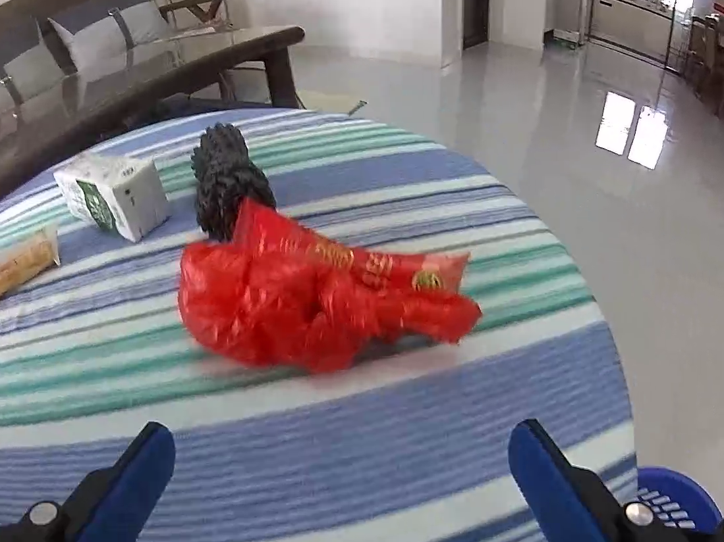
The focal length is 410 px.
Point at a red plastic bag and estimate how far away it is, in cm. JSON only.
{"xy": [271, 306], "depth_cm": 15.5}
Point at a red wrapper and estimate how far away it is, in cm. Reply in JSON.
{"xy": [263, 229], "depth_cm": 20.2}
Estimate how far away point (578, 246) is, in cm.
95.2
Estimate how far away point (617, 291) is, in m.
0.838
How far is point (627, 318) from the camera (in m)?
0.781
